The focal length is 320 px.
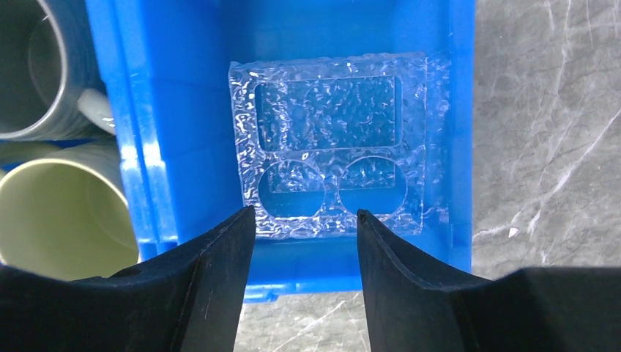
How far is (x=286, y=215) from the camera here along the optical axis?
18.1cm

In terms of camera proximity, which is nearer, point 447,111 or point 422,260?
point 422,260

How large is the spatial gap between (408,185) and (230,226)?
10.4cm

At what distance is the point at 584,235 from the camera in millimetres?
264

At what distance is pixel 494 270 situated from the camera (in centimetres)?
27.3

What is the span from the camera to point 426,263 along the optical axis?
8.2 cm

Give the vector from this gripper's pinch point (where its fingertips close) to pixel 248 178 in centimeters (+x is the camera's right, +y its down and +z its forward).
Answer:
(-3.1, -1.6, 2.5)

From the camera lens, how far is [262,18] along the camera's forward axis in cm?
23.4

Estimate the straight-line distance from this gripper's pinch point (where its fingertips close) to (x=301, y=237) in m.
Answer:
0.04

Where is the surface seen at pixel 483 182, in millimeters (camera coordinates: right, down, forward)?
(136, 7, 257)

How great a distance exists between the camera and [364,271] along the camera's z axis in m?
0.11

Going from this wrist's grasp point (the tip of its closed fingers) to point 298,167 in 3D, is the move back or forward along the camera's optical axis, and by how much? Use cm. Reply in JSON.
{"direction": "forward", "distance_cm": 2.5}

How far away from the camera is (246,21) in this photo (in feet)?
0.77

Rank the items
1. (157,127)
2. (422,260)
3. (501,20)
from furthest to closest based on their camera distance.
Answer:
(501,20) → (157,127) → (422,260)

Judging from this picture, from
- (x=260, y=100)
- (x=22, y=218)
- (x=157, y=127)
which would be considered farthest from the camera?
(x=22, y=218)

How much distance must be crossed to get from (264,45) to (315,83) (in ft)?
0.31

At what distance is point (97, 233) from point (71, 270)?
0.04m

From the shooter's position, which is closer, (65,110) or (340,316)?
(65,110)

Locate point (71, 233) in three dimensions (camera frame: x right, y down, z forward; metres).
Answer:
(-0.171, 0.041, 0.220)

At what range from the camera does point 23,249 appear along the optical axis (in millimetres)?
190

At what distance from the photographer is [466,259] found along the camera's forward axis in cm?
15.1

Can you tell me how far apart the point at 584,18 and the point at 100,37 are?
30.8cm

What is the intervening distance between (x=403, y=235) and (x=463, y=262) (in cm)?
4.1

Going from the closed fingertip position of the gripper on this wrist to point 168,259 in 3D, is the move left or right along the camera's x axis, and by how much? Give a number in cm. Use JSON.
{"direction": "left", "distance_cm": 3.4}

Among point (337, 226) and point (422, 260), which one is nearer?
point (422, 260)

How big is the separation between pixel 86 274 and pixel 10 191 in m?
0.07

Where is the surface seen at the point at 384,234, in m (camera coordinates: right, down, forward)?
(0.023, 0.020, 0.107)
